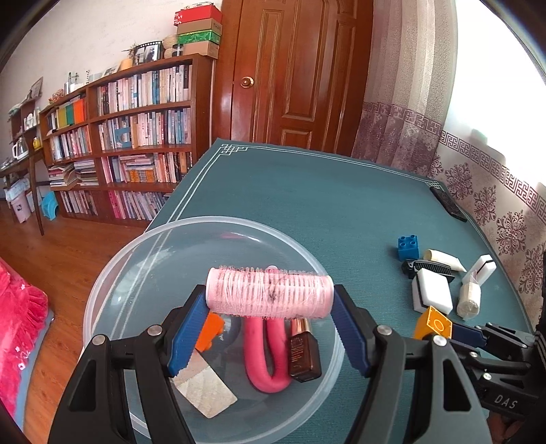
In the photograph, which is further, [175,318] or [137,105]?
[137,105]

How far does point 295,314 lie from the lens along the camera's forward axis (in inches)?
4.19

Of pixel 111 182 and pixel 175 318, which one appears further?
pixel 111 182

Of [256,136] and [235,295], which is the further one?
[256,136]

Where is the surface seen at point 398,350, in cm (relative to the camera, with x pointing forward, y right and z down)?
(5.8, 4.8, 4.4)

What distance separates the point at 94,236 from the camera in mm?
1186

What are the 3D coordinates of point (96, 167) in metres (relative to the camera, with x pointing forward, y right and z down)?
(1.031, -1.196, -0.456)

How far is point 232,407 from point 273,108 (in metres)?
1.23

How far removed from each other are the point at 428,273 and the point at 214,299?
24.8 cm

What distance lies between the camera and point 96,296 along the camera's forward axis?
0.433ft

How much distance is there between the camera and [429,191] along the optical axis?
18.91 inches

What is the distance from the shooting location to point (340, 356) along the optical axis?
0.13m

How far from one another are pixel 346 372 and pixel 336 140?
122.4 cm

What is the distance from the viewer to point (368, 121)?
2.550 ft

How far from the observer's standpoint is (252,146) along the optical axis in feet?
1.76

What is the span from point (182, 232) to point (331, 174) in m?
0.35

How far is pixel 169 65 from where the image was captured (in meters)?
0.73
